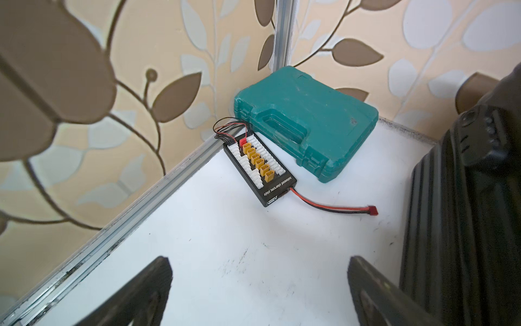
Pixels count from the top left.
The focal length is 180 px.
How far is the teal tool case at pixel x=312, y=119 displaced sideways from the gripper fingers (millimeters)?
Right 97 mm
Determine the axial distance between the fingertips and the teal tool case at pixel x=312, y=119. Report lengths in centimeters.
26.8 cm
